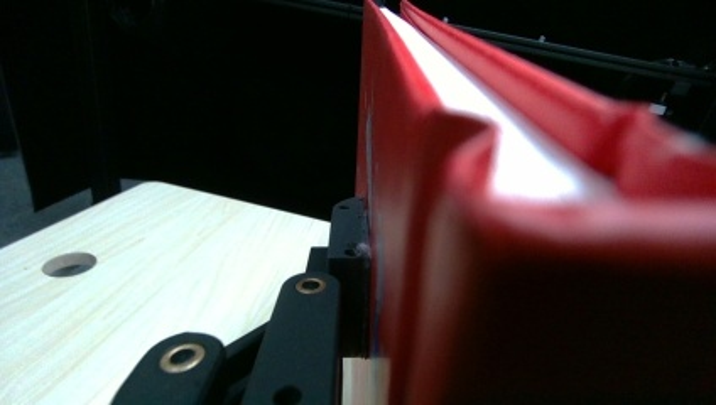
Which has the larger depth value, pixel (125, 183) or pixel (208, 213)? pixel (125, 183)
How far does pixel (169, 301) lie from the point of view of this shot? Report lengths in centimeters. 39.5
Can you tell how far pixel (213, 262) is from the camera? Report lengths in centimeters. 47.1
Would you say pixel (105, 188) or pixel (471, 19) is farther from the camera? pixel (105, 188)
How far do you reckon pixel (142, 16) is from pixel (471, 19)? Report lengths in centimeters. 119.3
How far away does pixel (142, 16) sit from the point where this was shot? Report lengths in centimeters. 136.4
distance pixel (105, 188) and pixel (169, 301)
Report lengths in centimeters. 141.0
